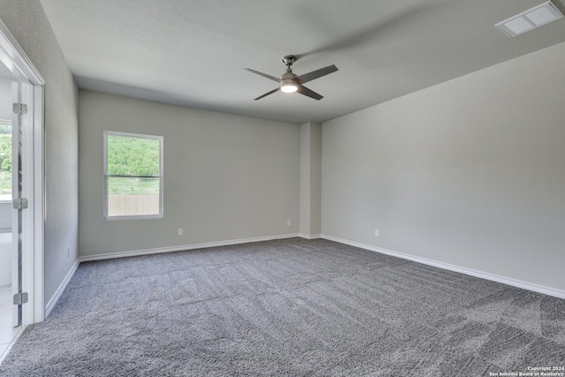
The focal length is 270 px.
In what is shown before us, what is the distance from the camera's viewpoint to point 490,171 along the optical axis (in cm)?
357

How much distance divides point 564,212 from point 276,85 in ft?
12.9

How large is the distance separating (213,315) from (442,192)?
12.0 feet

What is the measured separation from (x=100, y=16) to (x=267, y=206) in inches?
173

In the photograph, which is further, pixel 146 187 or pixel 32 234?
pixel 146 187

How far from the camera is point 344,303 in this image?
2.85m

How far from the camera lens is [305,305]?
278cm

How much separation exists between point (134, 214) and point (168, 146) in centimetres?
138

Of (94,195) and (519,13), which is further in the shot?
(94,195)

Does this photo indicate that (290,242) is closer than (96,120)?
No

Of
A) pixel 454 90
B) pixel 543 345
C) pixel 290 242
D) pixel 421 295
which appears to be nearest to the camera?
pixel 543 345

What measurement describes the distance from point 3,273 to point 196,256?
2365 mm

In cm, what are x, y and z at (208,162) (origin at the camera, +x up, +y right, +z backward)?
(52, -149, -544)

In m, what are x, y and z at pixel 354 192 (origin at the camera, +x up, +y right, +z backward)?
(-0.07, 1.50, -5.61)

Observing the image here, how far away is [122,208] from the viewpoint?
15.4ft

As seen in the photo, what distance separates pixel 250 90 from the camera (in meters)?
4.36

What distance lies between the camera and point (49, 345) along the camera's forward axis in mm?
2066

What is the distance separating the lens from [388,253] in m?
4.87

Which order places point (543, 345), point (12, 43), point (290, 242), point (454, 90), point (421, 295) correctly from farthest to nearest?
point (290, 242)
point (454, 90)
point (421, 295)
point (543, 345)
point (12, 43)

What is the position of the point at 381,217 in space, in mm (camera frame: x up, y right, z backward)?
(-547, 1865, -5043)

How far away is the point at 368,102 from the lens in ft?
16.4

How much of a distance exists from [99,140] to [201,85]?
199 centimetres

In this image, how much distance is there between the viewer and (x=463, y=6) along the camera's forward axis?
2.36 metres
